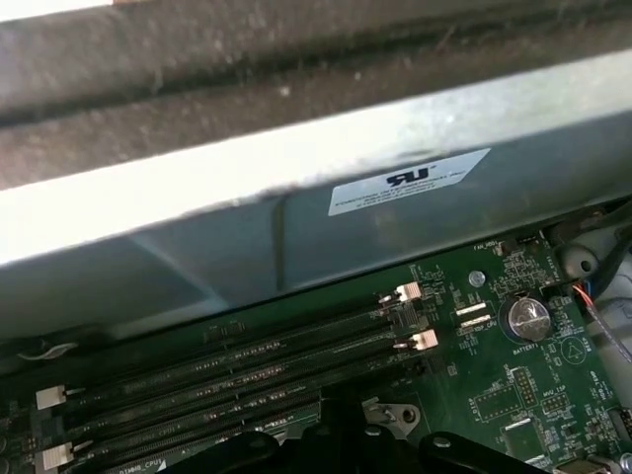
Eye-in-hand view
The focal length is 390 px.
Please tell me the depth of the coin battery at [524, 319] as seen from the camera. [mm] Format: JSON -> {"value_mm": 176}
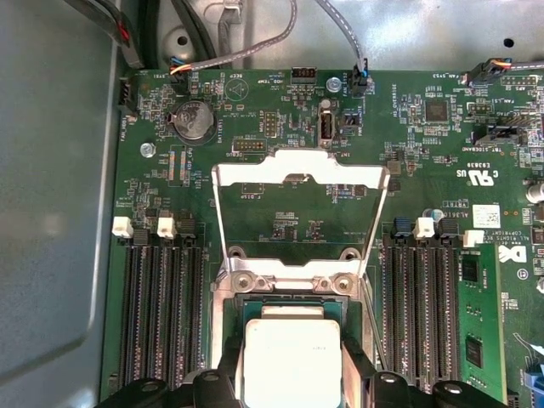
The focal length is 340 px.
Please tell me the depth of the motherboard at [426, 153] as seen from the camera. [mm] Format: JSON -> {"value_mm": 167}
